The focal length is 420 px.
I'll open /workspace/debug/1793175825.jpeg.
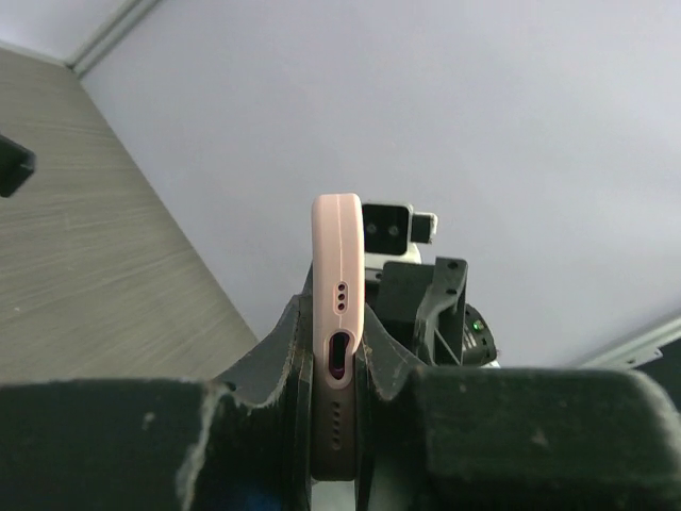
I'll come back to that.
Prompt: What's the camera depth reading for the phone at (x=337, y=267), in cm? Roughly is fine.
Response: 10

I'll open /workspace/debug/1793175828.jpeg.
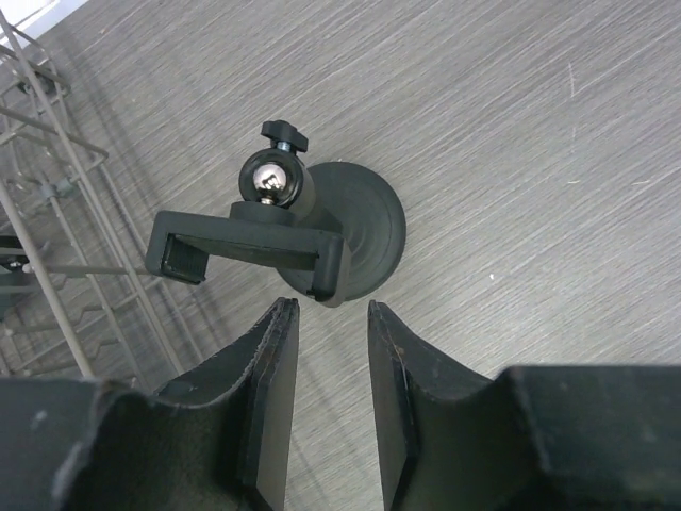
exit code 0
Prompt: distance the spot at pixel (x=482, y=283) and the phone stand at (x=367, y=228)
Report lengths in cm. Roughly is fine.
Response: 10

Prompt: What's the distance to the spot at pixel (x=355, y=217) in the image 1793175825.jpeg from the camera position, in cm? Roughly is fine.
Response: 11

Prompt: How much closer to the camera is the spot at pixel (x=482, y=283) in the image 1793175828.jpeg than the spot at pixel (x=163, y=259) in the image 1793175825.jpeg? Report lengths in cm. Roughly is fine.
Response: 38

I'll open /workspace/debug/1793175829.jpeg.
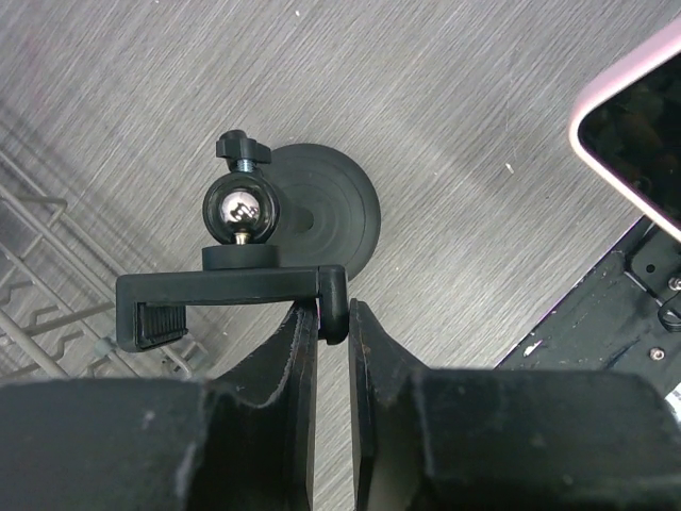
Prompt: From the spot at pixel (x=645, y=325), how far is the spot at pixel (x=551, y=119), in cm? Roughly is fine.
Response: 17

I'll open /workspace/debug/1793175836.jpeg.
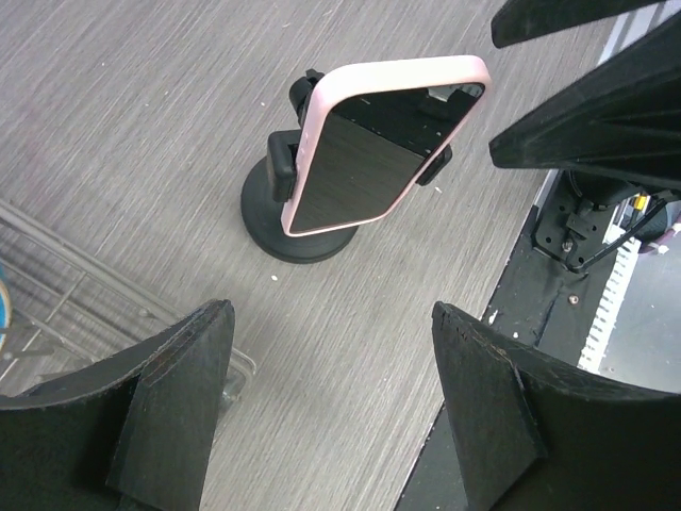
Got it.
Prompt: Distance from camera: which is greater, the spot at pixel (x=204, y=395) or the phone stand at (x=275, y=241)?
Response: phone stand at (x=275, y=241)

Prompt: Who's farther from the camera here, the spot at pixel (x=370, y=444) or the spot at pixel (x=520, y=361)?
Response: spot at pixel (x=370, y=444)

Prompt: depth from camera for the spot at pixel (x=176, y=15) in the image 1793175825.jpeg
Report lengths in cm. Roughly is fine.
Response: 78

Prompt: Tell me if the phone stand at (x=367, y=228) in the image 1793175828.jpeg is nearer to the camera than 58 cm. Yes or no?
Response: yes

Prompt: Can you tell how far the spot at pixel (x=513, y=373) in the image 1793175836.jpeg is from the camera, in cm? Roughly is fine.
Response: 8

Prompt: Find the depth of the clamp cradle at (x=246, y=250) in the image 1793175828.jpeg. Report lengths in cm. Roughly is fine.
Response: 15

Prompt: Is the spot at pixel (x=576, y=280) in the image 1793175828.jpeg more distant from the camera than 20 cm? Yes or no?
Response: yes

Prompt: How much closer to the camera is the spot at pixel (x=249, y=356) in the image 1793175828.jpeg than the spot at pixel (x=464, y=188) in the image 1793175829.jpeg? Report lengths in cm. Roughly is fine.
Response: 22

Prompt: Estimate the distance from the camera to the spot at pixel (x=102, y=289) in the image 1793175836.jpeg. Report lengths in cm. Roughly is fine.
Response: 35

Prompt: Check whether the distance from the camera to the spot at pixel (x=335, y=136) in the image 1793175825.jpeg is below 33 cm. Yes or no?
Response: no

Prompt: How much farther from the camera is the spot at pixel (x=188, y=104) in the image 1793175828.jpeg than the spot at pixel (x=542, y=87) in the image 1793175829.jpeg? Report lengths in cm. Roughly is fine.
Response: 7

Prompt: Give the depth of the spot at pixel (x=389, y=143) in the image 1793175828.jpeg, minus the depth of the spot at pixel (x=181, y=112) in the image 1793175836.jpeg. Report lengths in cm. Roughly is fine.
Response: -5

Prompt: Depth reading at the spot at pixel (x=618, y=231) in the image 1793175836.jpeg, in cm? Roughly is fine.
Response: 45

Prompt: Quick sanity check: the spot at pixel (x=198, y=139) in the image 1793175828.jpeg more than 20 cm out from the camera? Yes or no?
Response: yes

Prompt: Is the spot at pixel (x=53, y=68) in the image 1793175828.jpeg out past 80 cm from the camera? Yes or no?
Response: no

